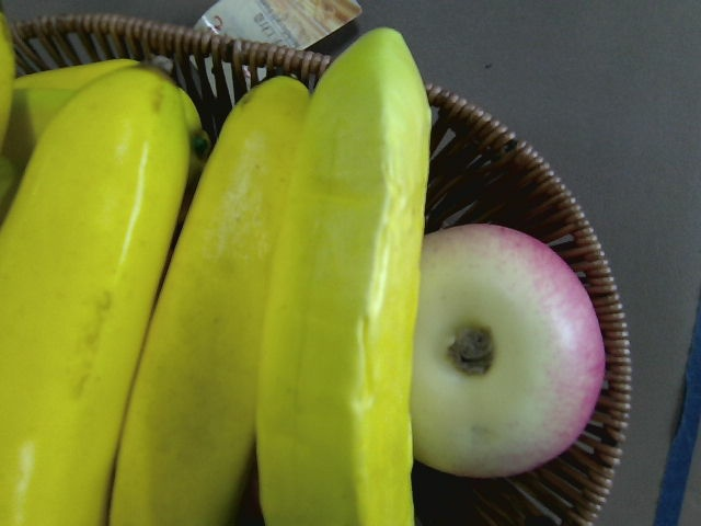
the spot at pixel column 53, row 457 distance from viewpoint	11.8 centimetres
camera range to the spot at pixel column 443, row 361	14.0 centimetres
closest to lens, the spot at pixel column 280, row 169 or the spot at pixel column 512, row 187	the spot at pixel column 280, row 169
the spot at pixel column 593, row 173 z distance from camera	21.5 centimetres
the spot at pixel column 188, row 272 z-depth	13.9 centimetres
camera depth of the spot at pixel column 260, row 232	14.2 centimetres
